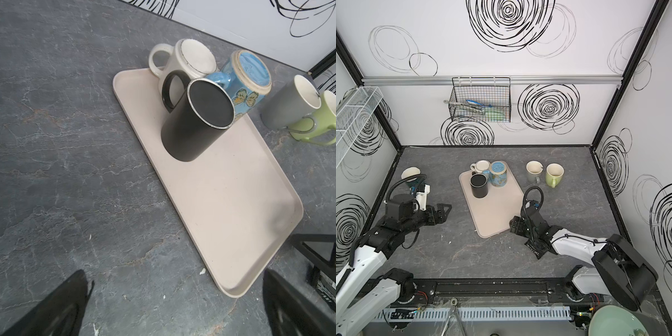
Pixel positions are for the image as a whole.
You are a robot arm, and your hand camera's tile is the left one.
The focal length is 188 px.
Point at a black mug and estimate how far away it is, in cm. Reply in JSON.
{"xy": [194, 125], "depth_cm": 24.9}
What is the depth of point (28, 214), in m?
0.211
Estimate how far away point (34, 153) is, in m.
0.235
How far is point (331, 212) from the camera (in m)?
0.460
